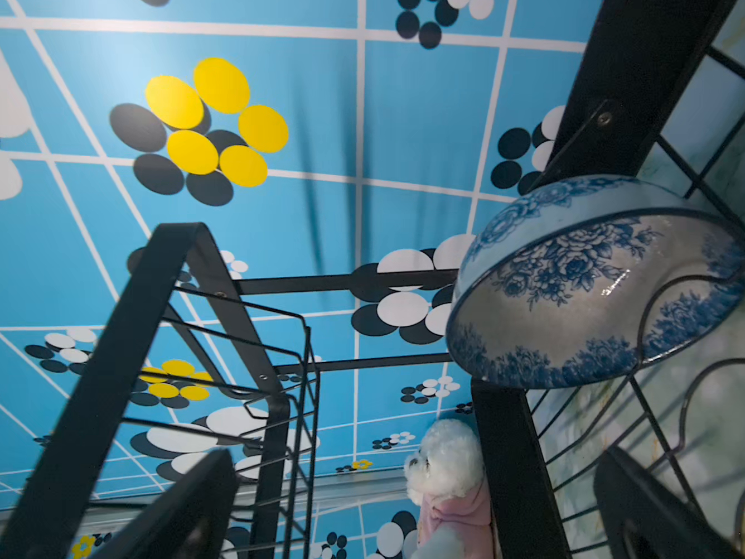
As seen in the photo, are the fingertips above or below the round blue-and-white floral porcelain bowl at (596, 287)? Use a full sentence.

In the photo, the fingertips are below the round blue-and-white floral porcelain bowl at (596, 287).

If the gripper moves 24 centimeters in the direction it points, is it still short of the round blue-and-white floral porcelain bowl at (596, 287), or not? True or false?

false

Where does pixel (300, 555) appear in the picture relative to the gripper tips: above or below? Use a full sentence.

Pixel (300, 555) appears below the gripper tips in the picture.

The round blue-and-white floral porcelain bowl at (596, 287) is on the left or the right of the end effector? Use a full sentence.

To reach the round blue-and-white floral porcelain bowl at (596, 287), the hand has to go right.

